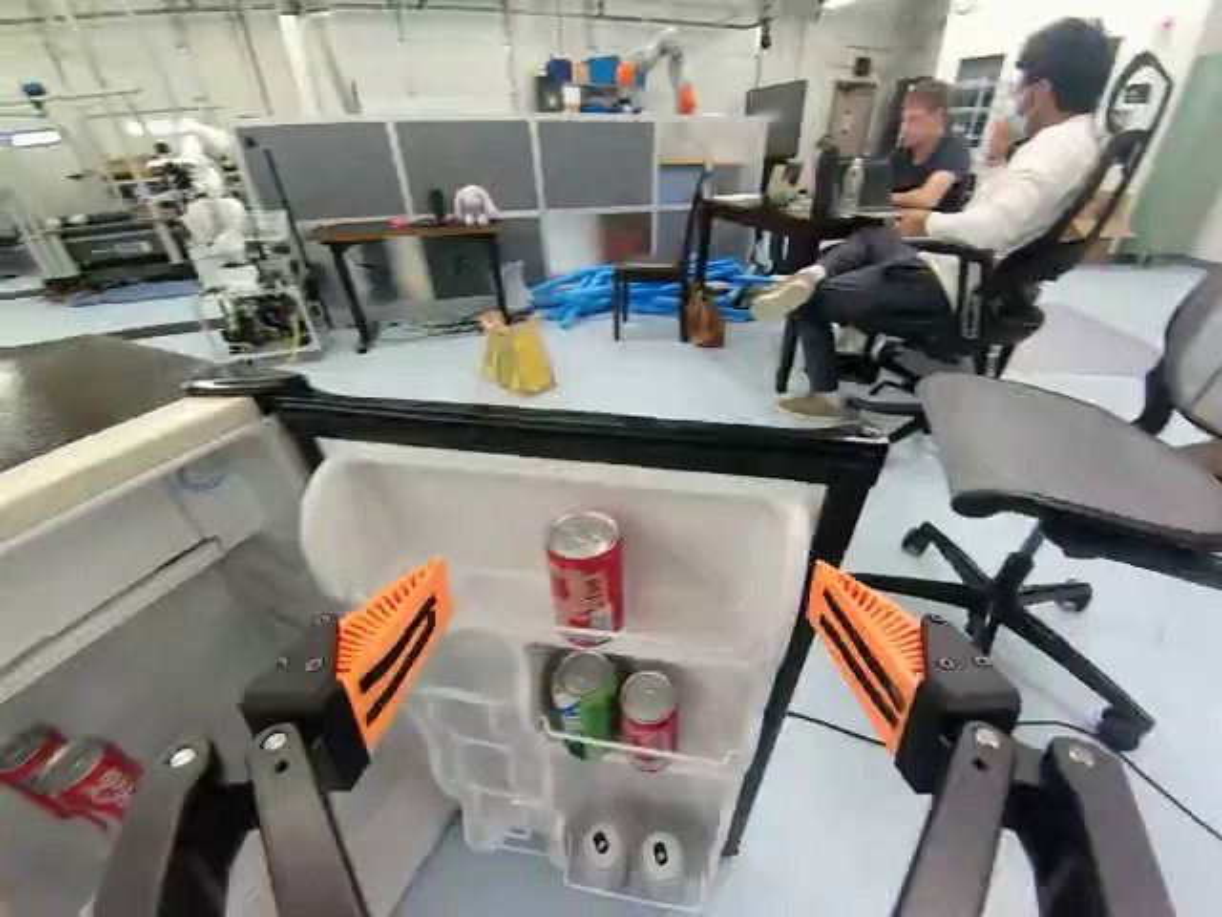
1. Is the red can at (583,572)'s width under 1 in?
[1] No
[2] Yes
[1]
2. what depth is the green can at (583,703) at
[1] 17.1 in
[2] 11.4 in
[1]
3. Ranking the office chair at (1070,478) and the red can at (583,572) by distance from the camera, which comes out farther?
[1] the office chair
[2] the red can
[1]
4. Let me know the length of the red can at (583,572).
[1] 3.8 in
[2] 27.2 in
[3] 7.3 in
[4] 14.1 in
[1]
